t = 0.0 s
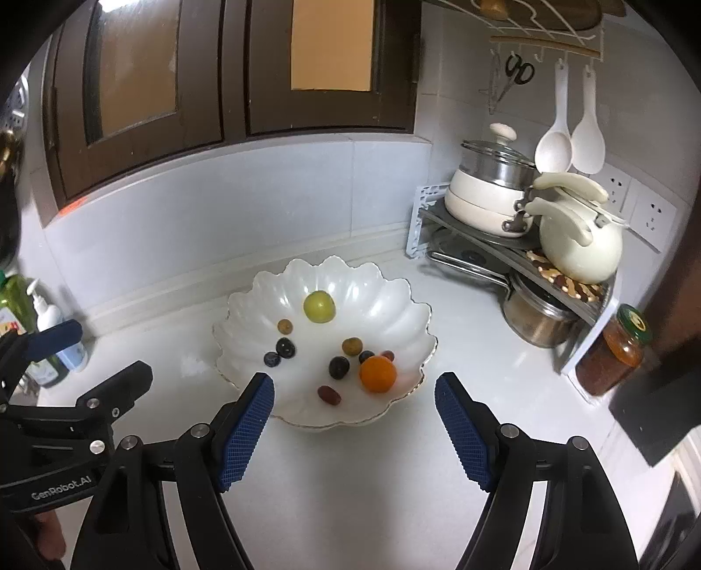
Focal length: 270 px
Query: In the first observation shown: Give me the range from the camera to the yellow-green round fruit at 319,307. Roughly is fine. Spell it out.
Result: Thirty-eight centimetres.
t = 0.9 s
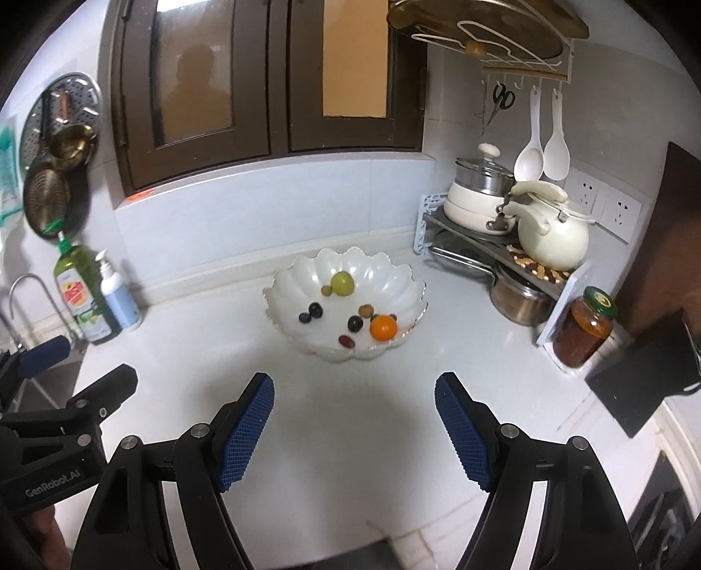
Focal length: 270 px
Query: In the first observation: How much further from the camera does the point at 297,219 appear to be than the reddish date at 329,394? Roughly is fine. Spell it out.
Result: Sixteen centimetres.
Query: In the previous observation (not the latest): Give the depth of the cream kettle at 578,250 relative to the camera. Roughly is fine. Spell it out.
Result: Twenty-eight centimetres.
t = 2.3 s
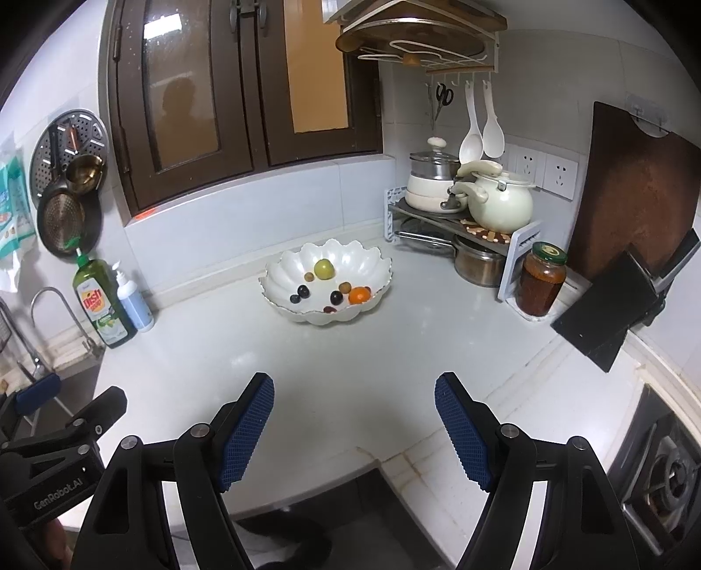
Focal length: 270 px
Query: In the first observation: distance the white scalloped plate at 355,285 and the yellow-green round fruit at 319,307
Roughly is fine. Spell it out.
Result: Eight centimetres.
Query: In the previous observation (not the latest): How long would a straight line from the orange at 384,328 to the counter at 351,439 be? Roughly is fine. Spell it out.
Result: Eighteen centimetres.
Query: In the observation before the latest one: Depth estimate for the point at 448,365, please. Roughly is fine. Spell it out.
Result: Forty-two centimetres.
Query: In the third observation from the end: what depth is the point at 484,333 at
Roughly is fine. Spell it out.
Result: Forty-two centimetres.
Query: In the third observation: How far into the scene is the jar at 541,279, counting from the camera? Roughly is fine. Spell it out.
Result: Forty-four centimetres.
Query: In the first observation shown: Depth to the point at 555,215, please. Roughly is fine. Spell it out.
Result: Twenty-seven centimetres.
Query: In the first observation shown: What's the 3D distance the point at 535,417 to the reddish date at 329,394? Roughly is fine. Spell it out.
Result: Twenty-nine centimetres.
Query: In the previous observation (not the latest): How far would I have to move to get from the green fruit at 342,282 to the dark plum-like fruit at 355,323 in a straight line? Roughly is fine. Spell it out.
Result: Ten centimetres.
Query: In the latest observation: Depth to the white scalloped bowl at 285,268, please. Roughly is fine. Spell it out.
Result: Sixty-two centimetres.
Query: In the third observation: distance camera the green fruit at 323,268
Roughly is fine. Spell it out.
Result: Sixty-one centimetres.
